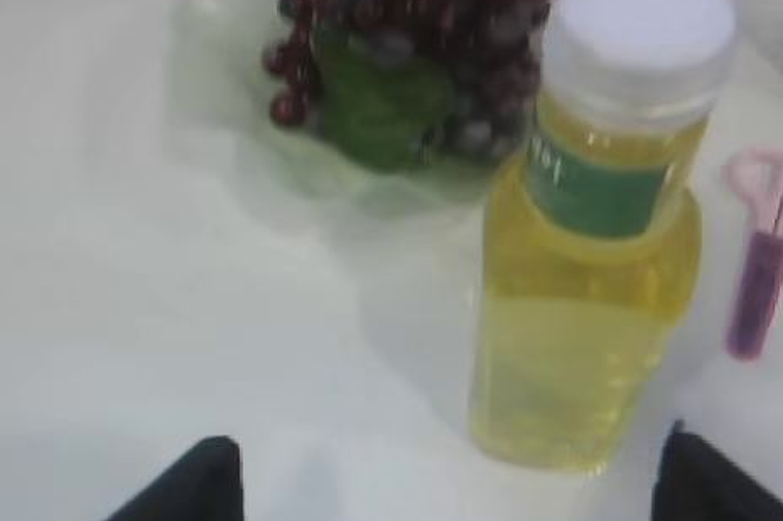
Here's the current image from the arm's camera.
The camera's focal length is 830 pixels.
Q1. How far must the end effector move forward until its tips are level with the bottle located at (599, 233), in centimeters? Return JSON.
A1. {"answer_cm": 9.8}

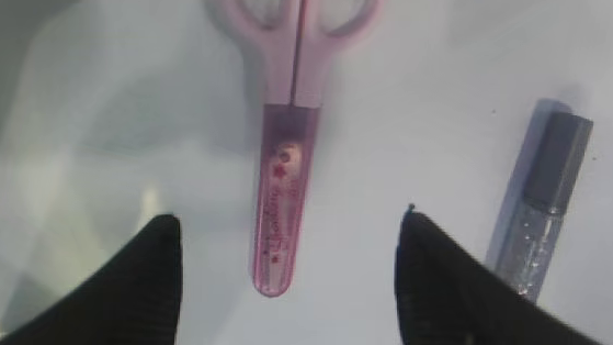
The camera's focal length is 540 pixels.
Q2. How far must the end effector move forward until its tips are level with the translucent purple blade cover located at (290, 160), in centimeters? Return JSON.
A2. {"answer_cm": 6.4}

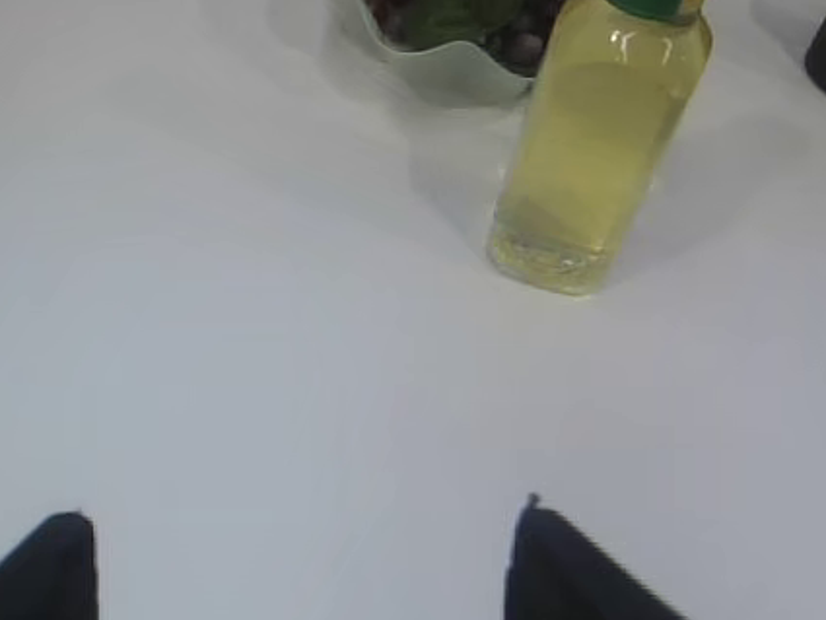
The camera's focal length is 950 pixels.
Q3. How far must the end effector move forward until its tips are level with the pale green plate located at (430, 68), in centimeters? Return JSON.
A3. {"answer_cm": 44.2}

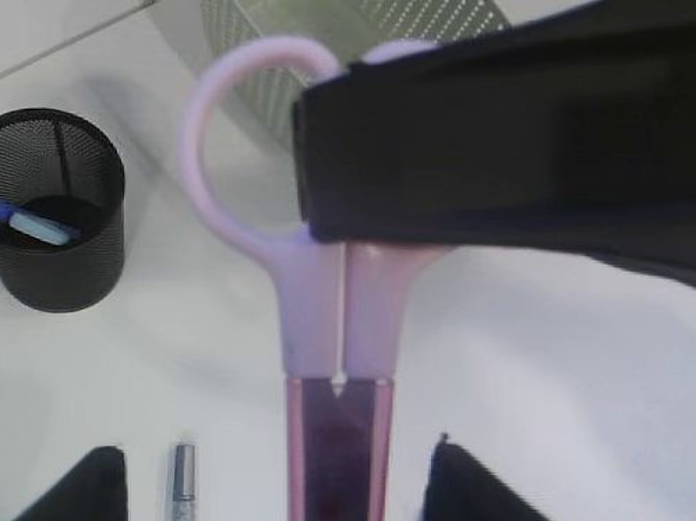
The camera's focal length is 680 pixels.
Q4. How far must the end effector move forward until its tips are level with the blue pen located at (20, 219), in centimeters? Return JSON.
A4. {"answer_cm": 22.7}

